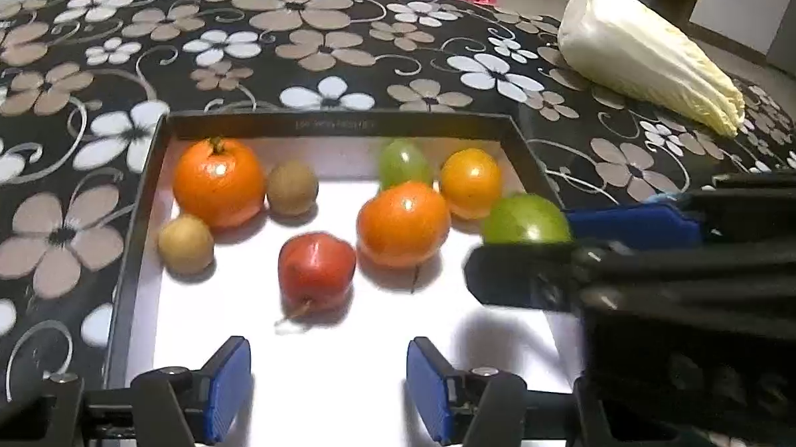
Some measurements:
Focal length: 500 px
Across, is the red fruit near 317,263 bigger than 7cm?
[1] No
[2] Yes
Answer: 1
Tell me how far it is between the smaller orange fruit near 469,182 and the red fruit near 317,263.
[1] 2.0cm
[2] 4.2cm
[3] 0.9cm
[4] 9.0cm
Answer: 4
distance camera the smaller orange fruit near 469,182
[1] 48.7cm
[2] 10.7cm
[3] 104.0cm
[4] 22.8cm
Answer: 4
